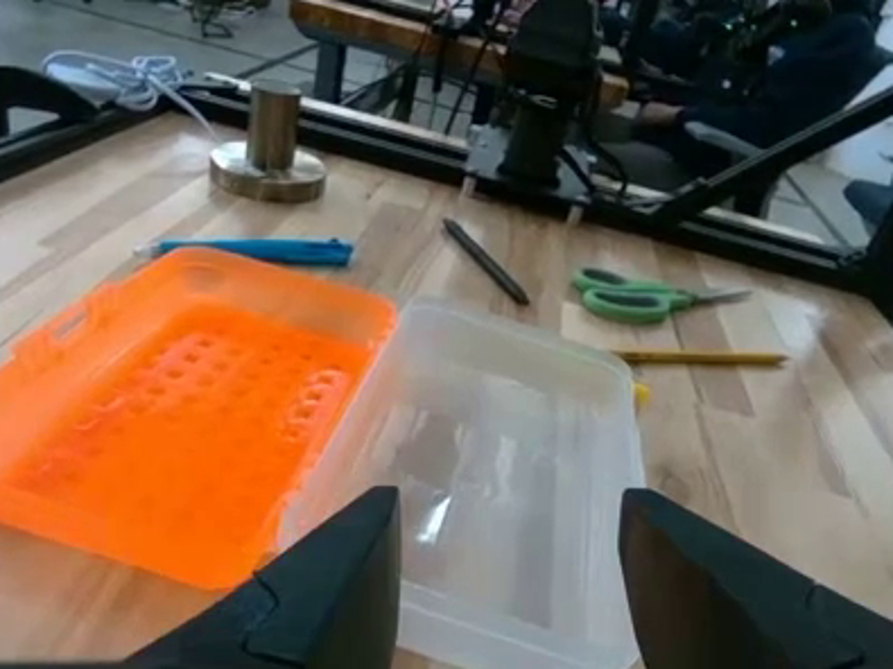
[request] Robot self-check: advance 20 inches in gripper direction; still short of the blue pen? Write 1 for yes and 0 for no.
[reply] 0
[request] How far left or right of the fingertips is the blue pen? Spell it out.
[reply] five inches left
